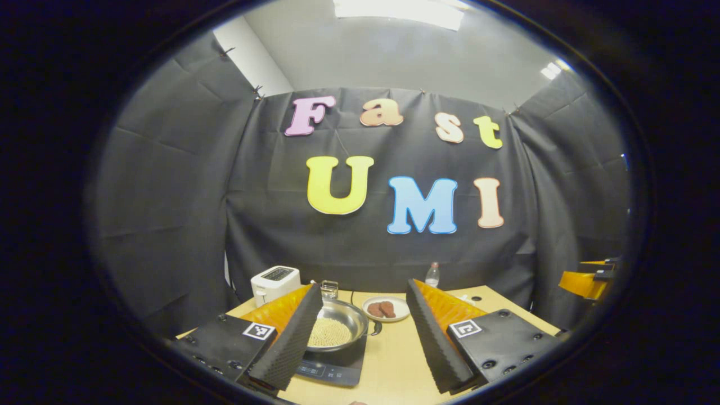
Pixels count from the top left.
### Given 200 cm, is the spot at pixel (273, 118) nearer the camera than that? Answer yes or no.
yes

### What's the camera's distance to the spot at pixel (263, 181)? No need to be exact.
~92 cm

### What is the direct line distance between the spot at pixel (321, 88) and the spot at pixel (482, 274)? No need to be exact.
~178 cm

